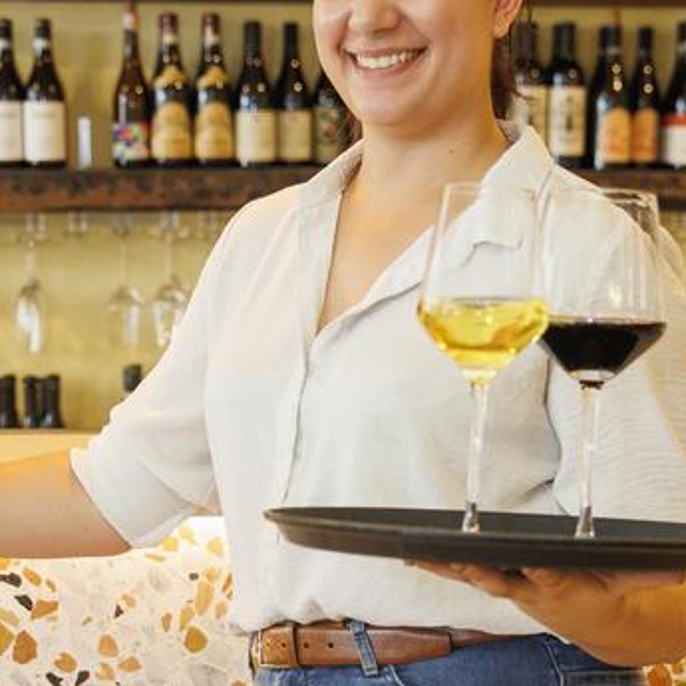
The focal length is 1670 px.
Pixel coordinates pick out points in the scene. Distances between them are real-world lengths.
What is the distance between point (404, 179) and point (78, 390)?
2.37 metres

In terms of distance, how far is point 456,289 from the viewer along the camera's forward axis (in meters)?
1.03

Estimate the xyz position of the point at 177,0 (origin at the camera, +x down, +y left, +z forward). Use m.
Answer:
(-0.70, 0.34, 3.42)

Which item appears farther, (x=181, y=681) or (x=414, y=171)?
(x=181, y=681)

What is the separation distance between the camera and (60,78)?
356cm

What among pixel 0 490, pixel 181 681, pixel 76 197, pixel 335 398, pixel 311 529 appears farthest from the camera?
pixel 76 197

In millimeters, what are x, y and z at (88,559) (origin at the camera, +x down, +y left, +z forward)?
(240, 282, 1851)

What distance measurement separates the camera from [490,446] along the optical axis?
4.05ft

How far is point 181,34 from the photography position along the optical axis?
3.57 m

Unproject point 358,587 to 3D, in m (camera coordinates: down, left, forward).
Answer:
(0.18, -0.01, 1.24)

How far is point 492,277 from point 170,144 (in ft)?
8.02

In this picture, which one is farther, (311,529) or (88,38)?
(88,38)

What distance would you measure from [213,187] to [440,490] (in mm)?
2181

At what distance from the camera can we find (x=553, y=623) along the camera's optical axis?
1126mm

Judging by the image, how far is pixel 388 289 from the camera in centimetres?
129

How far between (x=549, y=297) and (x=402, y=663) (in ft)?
1.14

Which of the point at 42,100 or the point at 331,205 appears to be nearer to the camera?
the point at 331,205

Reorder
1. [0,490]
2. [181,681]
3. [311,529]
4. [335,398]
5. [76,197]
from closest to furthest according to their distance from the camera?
[311,529], [335,398], [0,490], [181,681], [76,197]

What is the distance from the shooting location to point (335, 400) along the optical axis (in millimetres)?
1273

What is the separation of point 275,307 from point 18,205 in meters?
2.07

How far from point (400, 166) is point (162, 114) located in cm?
208

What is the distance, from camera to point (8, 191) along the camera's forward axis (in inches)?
131

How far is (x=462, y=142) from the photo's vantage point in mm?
1374
